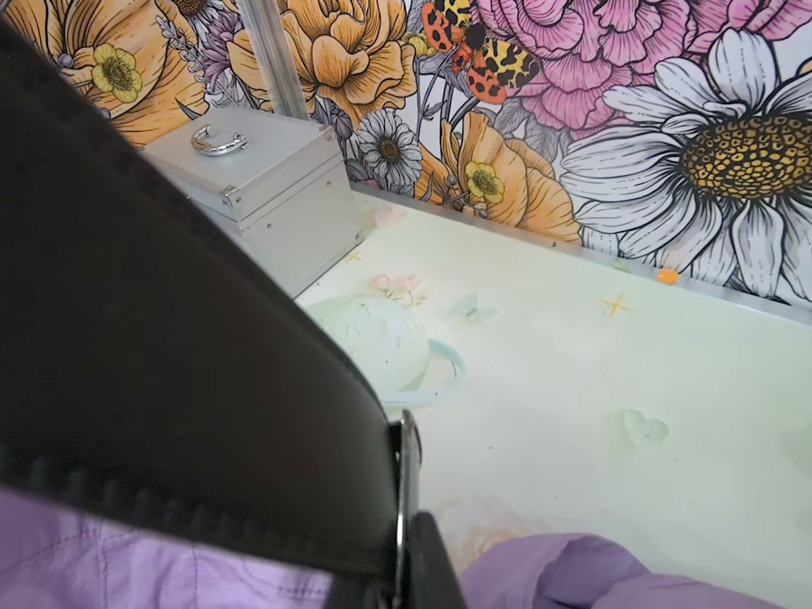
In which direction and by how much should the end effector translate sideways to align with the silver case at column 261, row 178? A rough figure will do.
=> Left by 15 centimeters
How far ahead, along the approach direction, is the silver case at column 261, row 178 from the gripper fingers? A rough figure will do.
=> Approx. 42 centimeters
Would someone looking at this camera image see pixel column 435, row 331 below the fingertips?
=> No
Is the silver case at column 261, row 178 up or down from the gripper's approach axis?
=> Down
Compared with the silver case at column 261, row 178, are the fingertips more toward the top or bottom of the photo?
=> Bottom
